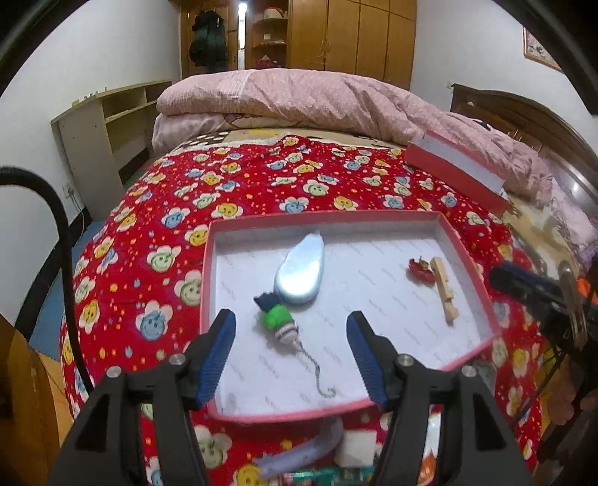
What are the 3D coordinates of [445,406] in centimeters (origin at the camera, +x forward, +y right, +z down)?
(5.7, 5.9, 5.7)

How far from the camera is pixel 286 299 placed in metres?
0.192

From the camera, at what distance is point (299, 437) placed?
134mm

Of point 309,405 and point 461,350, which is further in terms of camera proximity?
point 461,350

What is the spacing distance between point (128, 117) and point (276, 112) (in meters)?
1.333

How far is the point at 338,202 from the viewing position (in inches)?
11.92

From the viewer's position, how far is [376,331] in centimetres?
18.7

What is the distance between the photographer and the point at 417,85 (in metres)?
1.938

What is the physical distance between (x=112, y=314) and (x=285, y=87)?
77.9cm

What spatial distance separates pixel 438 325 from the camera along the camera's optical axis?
0.190 meters

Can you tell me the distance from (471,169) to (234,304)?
0.638 meters

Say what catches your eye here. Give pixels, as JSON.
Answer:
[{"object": "thick black cable", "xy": [64, 239]}]

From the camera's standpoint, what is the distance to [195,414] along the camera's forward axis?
13.7 cm

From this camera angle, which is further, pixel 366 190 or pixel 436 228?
pixel 366 190

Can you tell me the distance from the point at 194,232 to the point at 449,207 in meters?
0.416

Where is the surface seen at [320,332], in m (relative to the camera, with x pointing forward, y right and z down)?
(0.184, 0.027, 0.065)

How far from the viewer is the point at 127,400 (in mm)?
52

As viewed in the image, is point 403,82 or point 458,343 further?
point 403,82
